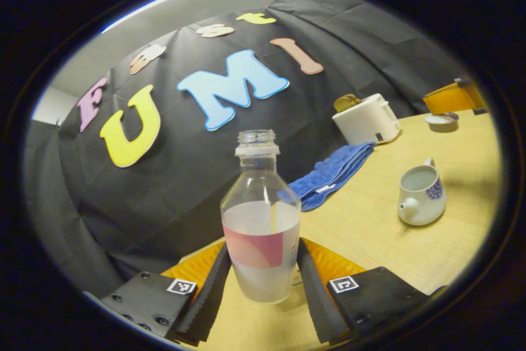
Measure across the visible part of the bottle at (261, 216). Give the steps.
True size ≈ 5.5 cm
Edge pixels: (221, 216), (299, 216)
Size in pixels = 299 - 221 = 78 px
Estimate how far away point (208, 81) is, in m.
0.520
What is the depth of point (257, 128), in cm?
56.2
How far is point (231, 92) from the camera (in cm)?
53.2
